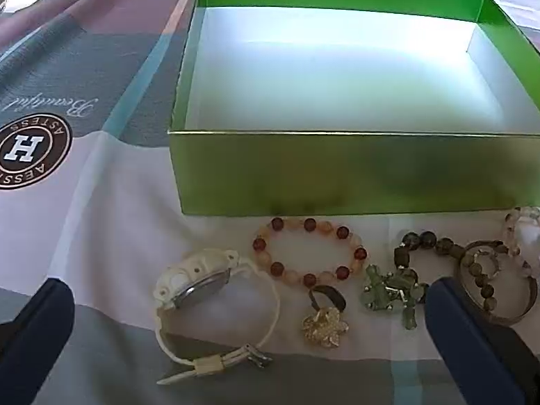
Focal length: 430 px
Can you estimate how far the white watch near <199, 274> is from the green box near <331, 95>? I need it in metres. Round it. Around 0.20 metres.
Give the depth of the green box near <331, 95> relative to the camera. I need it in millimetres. The green box near <331, 95> sits about 344 millimetres away.
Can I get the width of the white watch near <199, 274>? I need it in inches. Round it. I'd estimate 3 inches.
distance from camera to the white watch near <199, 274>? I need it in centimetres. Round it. 20 centimetres.
